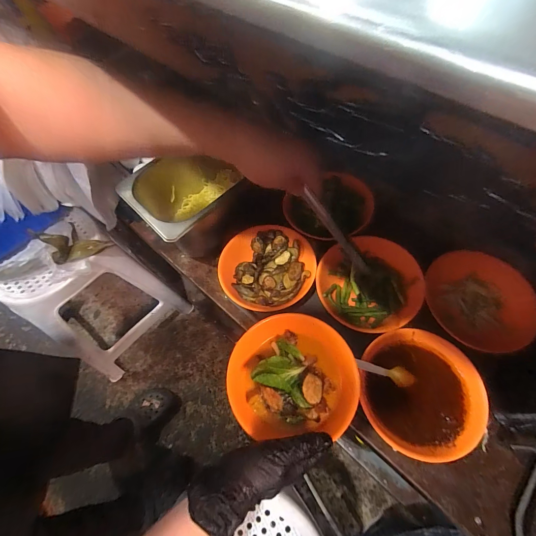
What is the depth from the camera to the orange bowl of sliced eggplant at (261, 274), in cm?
54.7
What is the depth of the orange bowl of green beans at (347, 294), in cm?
51.1
